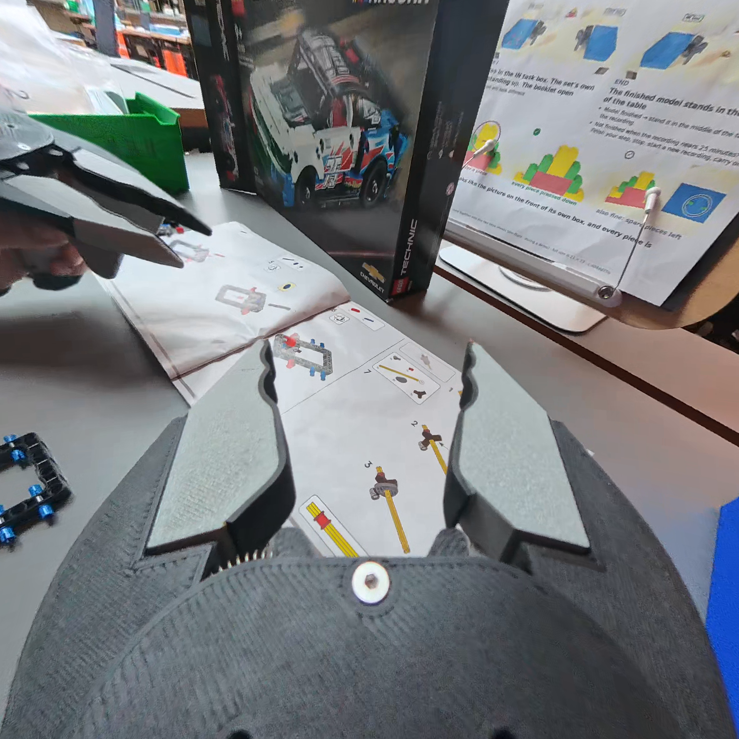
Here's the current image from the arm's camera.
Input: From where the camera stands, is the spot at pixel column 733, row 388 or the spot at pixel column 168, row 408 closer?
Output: The spot at pixel column 168, row 408.
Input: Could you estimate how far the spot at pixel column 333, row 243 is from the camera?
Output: Approximately 409 millimeters.
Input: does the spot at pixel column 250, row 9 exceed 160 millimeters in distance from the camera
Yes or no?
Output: Yes.
